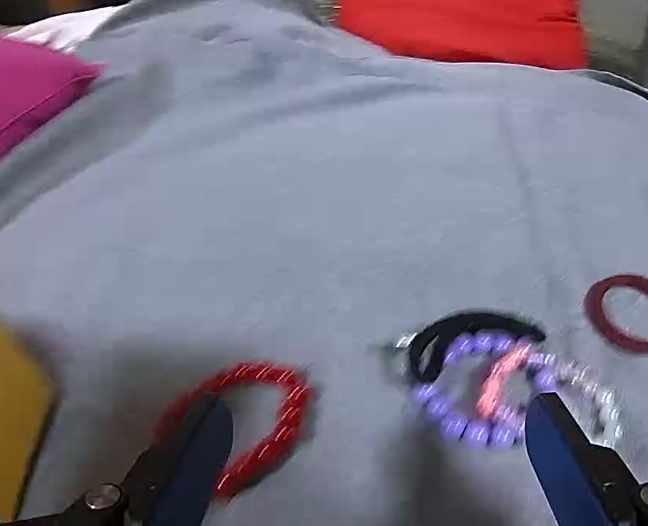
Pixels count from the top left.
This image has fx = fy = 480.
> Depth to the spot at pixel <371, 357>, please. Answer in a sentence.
The z-distance from the camera to the spot at pixel <371, 357> is 194 millimetres.
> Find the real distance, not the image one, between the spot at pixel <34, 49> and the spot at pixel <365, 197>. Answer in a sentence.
Between the spot at pixel <34, 49> and the spot at pixel <365, 197>, the distance is 318 millimetres.
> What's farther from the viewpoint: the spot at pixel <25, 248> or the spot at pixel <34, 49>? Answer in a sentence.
Of the spot at pixel <25, 248> and the spot at pixel <34, 49>, the camera is farther from the spot at pixel <34, 49>.
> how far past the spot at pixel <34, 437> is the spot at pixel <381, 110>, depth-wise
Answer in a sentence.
From the viewpoint, the spot at pixel <381, 110> is farther than the spot at pixel <34, 437> by approximately 242 millimetres.
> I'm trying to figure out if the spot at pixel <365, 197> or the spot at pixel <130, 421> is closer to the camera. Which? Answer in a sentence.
Checking the spot at pixel <365, 197> against the spot at pixel <130, 421>, the one with less depth is the spot at pixel <130, 421>.
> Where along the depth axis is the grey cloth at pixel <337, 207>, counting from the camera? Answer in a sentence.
From the look of it, the grey cloth at pixel <337, 207> is 278 millimetres from the camera.
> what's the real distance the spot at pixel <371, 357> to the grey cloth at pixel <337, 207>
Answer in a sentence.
The real-world distance between the spot at pixel <371, 357> and the grey cloth at pixel <337, 207> is approximately 110 millimetres.
